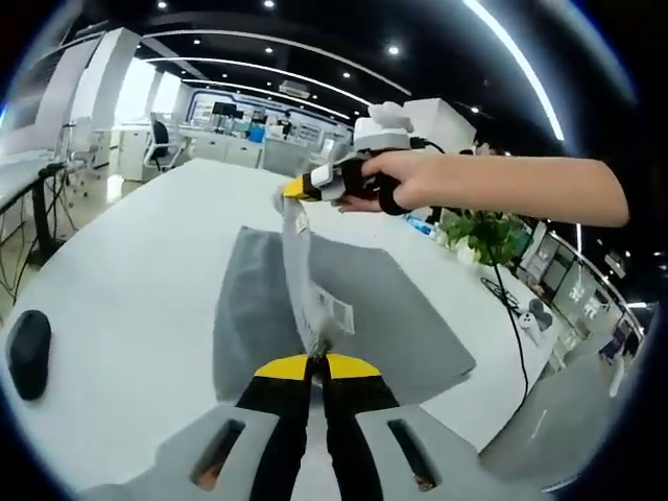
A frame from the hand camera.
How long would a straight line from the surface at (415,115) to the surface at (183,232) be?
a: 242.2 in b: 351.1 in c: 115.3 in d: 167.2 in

d

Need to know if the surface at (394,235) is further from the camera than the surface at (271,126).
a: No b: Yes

a

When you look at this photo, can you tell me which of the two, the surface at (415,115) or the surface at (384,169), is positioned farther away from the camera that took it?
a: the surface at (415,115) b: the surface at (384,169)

a

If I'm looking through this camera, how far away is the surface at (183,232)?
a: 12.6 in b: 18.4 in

a

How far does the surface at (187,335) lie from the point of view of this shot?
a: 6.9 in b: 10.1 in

a

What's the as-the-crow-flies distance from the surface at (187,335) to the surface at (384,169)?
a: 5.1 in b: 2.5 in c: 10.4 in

c

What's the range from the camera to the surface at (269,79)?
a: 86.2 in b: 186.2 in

b

